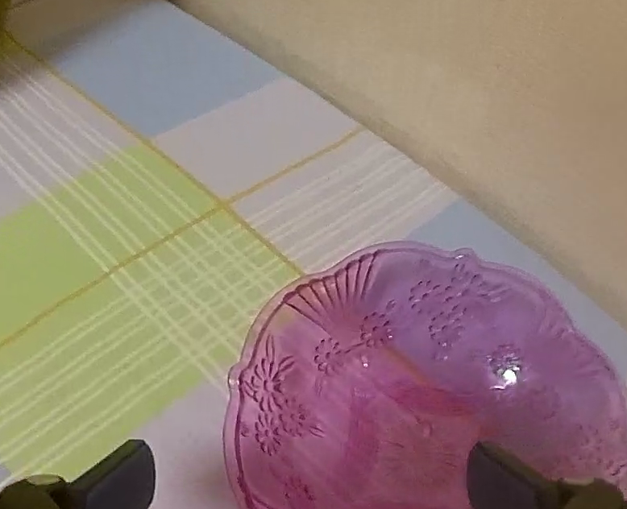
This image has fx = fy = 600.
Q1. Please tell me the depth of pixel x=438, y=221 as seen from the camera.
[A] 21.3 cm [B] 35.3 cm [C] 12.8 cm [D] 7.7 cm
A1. B

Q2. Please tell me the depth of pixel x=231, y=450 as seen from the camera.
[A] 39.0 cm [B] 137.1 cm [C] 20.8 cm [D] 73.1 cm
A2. C

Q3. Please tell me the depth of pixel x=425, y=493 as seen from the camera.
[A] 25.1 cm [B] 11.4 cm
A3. A

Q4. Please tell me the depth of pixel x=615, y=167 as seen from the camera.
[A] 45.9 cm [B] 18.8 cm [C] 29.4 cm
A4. C

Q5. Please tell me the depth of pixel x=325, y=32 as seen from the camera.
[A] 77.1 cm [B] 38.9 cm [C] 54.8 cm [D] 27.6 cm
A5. B

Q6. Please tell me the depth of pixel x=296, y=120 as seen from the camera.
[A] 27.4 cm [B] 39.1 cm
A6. B

